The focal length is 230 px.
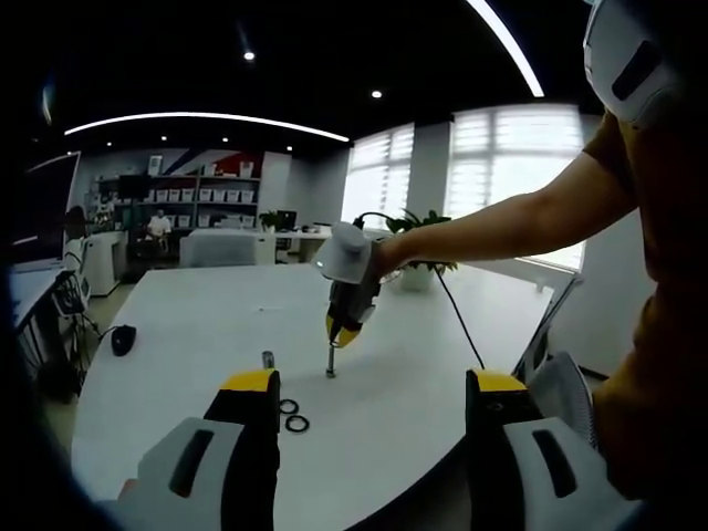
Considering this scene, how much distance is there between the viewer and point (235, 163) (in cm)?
417.7

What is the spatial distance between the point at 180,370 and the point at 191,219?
15.629ft

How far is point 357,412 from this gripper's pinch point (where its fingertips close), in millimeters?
254

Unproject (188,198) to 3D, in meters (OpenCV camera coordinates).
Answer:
(-3.532, -1.460, 3.521)

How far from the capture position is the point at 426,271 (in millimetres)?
1024

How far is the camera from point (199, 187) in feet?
11.955

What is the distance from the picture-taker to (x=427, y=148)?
112.16 inches

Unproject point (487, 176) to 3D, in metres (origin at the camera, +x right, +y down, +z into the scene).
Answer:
(1.381, -1.084, 2.250)

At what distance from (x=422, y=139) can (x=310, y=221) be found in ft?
11.332

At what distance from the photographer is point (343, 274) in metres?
0.300

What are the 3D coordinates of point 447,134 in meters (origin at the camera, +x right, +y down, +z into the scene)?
(1.075, -1.808, 2.569)

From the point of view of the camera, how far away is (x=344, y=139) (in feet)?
13.904

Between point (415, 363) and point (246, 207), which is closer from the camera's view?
point (415, 363)

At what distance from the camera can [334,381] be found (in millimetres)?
384

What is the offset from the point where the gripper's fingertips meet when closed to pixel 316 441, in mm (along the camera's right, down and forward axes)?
(-68, 166, 129)

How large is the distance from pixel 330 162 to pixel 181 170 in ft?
11.039

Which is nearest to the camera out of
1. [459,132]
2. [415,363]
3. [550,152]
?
[415,363]

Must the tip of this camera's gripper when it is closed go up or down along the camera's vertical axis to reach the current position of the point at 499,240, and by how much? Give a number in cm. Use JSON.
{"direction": "up", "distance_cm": 10.2}

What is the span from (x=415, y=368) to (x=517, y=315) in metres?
0.659

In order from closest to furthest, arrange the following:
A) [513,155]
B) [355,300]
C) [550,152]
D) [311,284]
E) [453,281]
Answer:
[355,300] < [311,284] < [453,281] < [550,152] < [513,155]

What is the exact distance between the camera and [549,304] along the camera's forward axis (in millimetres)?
1039

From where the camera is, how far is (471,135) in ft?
7.661

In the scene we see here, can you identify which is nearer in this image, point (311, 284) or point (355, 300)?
point (355, 300)

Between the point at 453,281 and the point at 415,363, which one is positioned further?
the point at 453,281

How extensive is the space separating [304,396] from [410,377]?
20.5cm

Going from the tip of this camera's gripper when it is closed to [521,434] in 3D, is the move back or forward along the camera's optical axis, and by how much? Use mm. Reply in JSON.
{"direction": "back", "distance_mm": 66}

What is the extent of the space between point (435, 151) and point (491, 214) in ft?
9.840
